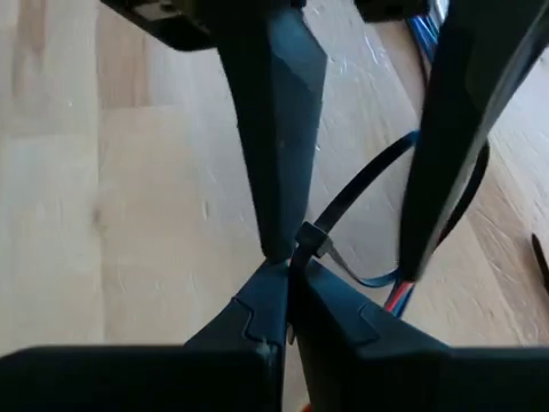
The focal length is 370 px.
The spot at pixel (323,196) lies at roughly 188 mm from the camera.
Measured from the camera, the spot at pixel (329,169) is 195 mm away.
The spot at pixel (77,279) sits 151 mm from the camera.
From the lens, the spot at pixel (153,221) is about 168 mm away.
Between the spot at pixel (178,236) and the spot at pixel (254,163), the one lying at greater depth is the spot at pixel (178,236).
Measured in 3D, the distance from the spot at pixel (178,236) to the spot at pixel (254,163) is 85 mm.
